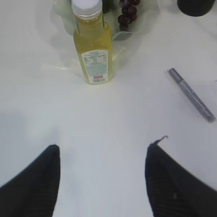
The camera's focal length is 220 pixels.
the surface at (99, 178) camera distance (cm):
40
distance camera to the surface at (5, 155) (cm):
42
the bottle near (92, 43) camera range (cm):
33
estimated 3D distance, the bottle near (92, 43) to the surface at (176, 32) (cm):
25
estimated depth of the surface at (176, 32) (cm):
50
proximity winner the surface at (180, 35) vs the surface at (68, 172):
surface at (68, 172)
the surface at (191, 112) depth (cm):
44
